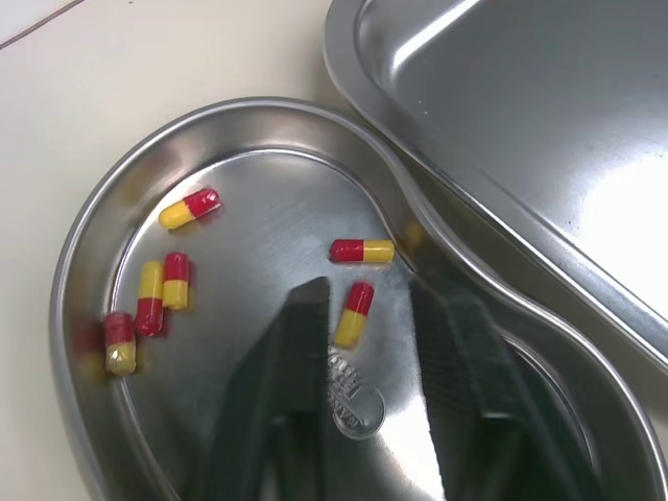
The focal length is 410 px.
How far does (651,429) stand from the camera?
0.10 metres

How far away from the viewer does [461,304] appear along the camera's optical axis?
0.08 meters

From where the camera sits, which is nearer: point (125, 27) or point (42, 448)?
point (42, 448)

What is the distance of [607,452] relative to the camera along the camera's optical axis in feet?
0.35

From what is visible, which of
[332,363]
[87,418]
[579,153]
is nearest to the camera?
[87,418]

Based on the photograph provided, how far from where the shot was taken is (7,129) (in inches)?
5.80

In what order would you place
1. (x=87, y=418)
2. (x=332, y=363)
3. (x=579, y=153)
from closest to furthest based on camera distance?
(x=87, y=418) → (x=332, y=363) → (x=579, y=153)

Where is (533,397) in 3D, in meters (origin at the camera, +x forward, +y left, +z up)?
(0.061, -0.030, -0.021)

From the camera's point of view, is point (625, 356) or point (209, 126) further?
point (209, 126)

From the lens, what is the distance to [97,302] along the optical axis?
0.389 ft

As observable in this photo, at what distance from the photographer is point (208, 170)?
14.1cm

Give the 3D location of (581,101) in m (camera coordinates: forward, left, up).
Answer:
(0.157, -0.095, 0.060)

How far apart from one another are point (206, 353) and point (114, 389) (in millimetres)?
26

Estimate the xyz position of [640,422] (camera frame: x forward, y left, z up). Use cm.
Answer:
(9.9, -7.4, -4.1)

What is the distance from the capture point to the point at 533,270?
115 mm

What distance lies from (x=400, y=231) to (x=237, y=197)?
0.186 ft

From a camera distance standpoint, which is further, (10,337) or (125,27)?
(125,27)

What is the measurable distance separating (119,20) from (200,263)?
0.12 meters

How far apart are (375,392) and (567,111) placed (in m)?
0.13

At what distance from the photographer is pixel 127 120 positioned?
0.15 metres

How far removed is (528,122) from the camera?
15.3 centimetres

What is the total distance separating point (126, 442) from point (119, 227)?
6.2 centimetres

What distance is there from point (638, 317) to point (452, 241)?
0.05m
